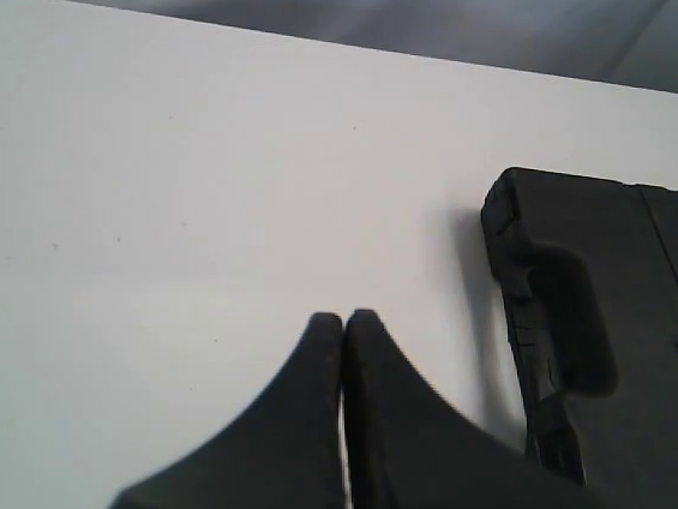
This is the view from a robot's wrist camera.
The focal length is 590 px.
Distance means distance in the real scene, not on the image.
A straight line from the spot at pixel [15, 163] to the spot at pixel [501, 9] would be 61.5 centimetres long.
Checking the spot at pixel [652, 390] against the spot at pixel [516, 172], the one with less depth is the spot at pixel [652, 390].
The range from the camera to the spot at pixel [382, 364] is 9.4 centimetres.
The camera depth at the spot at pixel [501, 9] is 77.0 centimetres.
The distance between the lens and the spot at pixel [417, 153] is 53.9 centimetres.
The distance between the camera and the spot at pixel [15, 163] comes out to 46.3 centimetres.
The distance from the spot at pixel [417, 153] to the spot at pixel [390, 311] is 17.4 centimetres.
